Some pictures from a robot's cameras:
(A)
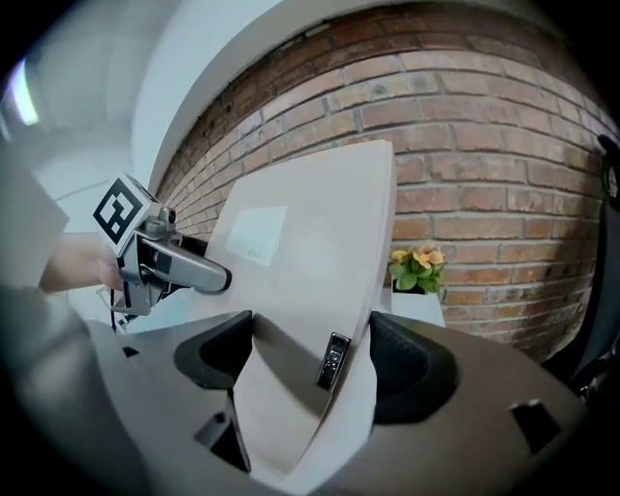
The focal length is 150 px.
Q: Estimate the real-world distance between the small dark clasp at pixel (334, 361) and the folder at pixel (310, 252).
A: Roughly 5.8 cm.
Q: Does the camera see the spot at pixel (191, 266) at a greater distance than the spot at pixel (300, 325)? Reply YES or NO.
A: YES.
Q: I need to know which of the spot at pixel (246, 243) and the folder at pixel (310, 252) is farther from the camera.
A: The spot at pixel (246, 243).
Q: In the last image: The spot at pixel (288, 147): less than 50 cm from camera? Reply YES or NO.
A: YES.
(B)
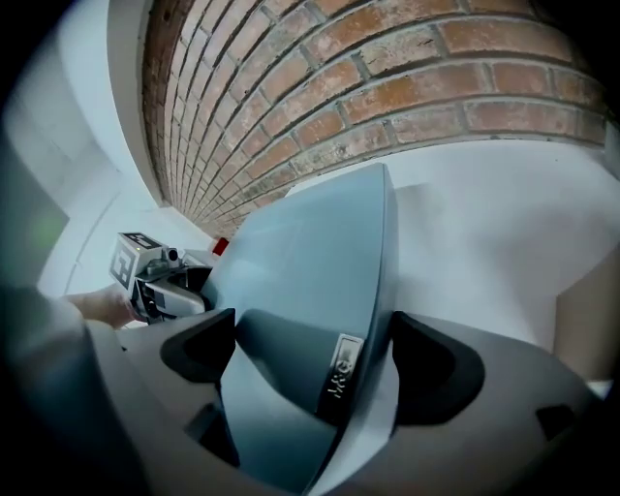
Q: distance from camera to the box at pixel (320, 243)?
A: Roughly 11.2 cm.
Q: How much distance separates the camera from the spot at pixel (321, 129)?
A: Roughly 24.4 cm.
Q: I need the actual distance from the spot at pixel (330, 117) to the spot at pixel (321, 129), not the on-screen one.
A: Roughly 3.2 cm.
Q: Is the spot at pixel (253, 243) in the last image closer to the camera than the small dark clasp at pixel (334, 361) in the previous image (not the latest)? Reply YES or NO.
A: NO.
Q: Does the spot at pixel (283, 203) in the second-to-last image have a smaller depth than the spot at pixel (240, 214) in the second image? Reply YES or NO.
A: YES.
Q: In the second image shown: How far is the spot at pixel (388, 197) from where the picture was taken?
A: Roughly 10.9 cm.
